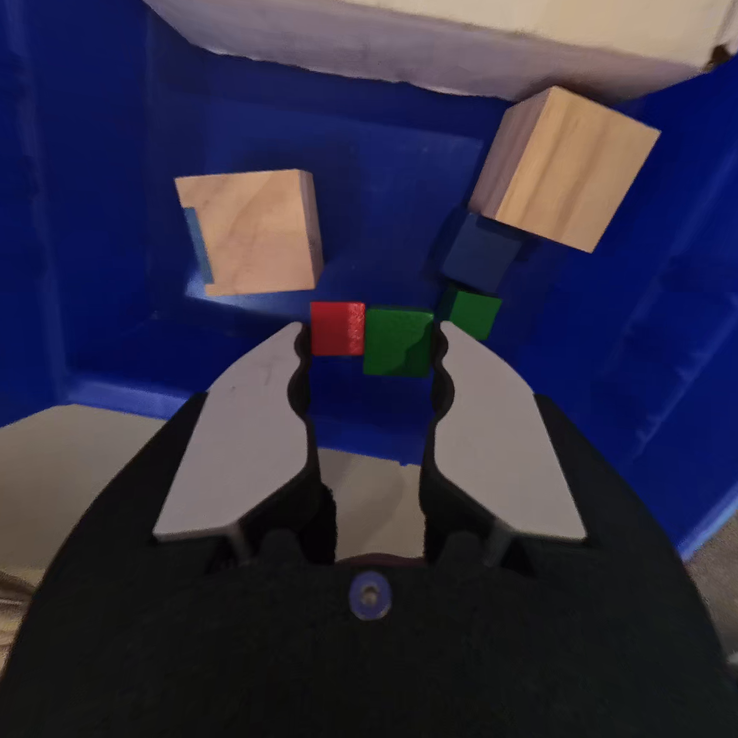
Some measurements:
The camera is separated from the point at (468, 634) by 0.047 m.
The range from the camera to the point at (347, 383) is 0.168 m.
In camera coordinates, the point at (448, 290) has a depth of 0.158 m.
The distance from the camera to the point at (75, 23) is 0.094 m.
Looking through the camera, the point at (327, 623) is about 0.048 m away.
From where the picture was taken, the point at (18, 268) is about 0.101 m away.
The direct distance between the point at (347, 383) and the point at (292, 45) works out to 0.125 m.
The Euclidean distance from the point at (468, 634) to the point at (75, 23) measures 0.168 m.
